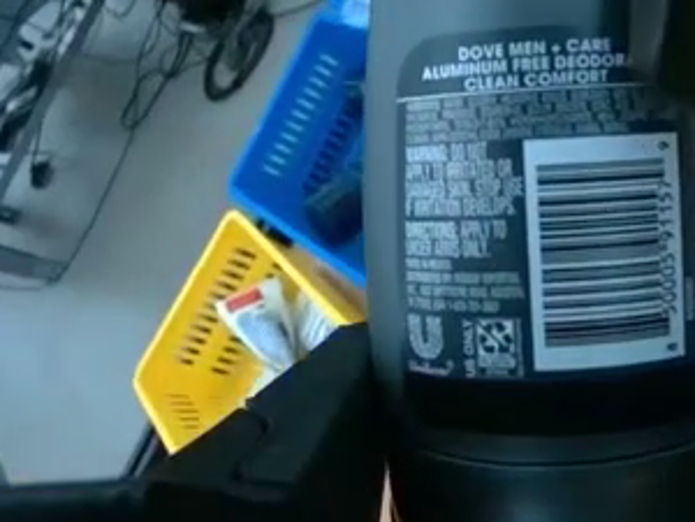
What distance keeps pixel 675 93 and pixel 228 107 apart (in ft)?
7.600

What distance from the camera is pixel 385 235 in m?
0.086

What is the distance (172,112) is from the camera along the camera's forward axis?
2553 mm

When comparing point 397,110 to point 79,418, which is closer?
point 397,110

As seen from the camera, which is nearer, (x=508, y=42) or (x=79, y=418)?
(x=508, y=42)

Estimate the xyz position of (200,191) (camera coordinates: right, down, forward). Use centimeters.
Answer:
(-41.3, -20.6, 227.8)

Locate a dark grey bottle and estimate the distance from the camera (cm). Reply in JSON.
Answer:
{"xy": [561, 226], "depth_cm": 7.4}

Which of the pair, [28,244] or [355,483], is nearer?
[355,483]

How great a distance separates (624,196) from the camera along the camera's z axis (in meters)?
0.073

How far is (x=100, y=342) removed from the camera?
2.435m

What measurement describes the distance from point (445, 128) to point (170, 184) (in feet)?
7.915

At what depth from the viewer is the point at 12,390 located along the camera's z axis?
9.061 ft

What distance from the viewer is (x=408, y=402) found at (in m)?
0.086

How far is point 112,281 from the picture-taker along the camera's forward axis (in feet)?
8.171

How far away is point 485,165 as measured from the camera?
0.076 metres

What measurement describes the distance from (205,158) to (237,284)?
75.93 inches

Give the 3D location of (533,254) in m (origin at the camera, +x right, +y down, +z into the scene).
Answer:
(0.019, -0.001, 0.075)

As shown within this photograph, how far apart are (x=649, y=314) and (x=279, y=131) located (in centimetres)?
37.2
